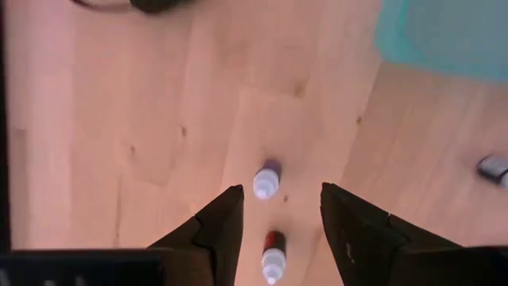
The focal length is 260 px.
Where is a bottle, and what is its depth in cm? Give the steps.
Pixel: (274, 251)
Endpoints: (262, 257), (285, 257)
Size in the image = 285 - 262 = 23 px
Real size ≈ 1.9 cm
Depth = focal length · real size / size in the image = 260 · 1.9 / 23 = 21.5 cm
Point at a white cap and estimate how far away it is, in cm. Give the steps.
Pixel: (267, 177)
Endpoints: (266, 168), (266, 199)
Size in the image = 199 - 168 = 31 px
Real size ≈ 2.3 cm
Depth = focal length · real size / size in the image = 260 · 2.3 / 31 = 19.3 cm
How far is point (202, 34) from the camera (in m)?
0.195
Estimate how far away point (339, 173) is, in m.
0.209
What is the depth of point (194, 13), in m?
0.191
